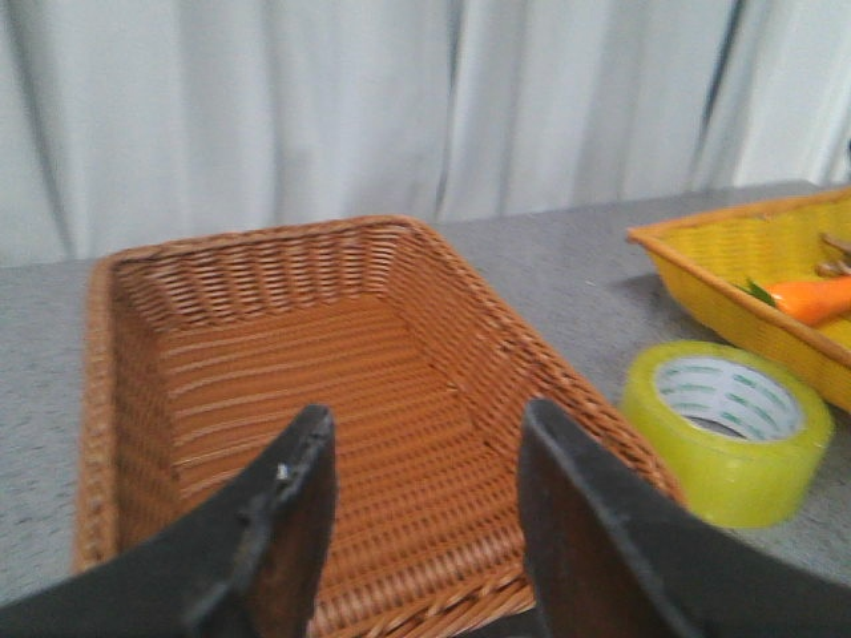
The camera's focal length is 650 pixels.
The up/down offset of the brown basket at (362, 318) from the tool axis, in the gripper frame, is 119 millimetres down.
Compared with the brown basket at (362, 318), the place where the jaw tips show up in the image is lower.
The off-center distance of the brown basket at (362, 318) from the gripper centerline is 43 millimetres to the left.
